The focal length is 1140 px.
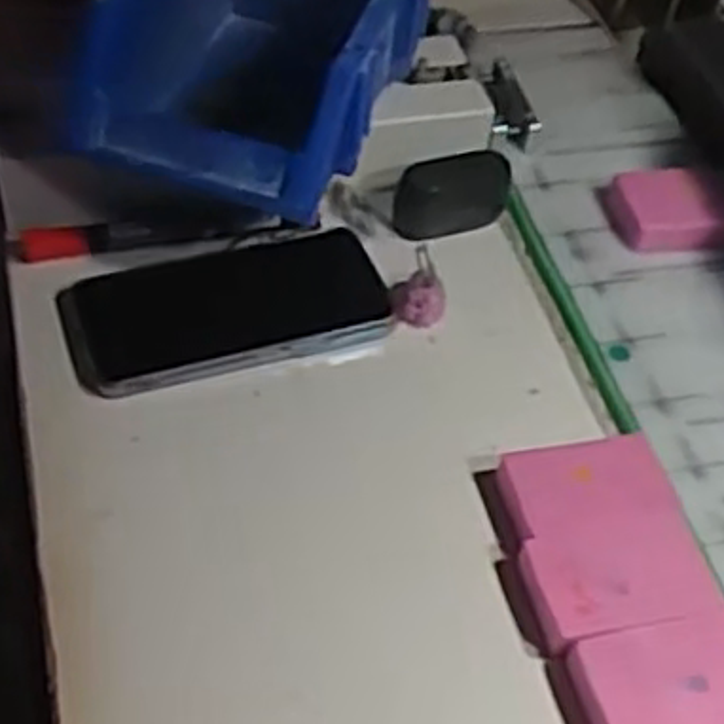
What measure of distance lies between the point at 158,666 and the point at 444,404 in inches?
6.95

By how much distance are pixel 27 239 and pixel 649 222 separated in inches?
12.18

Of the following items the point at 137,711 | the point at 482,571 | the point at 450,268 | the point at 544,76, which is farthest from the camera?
the point at 544,76

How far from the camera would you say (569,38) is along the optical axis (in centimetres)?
75.1

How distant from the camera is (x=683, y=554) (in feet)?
1.507

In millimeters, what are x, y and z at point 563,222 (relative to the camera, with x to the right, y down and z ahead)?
(105, -72, 604)

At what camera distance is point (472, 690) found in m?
0.432

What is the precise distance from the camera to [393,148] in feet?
1.975

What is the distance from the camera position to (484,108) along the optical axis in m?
0.602

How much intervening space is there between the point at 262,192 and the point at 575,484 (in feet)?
0.594

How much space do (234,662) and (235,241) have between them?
22.6 centimetres

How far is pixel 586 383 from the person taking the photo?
0.543 meters

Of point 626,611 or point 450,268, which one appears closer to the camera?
point 626,611

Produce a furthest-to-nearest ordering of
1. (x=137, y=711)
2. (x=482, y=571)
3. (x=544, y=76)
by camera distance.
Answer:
1. (x=544, y=76)
2. (x=482, y=571)
3. (x=137, y=711)

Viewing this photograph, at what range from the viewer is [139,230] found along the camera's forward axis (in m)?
0.571

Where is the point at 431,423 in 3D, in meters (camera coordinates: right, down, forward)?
(0.031, 0.028, 0.517)

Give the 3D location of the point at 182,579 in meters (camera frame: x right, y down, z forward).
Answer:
(-0.073, 0.088, 0.457)

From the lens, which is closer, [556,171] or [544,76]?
[556,171]

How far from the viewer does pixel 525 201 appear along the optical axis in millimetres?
605

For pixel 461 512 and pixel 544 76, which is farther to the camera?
pixel 544 76

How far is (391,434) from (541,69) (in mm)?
314

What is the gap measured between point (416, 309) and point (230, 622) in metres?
0.178

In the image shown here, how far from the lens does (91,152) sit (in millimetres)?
505
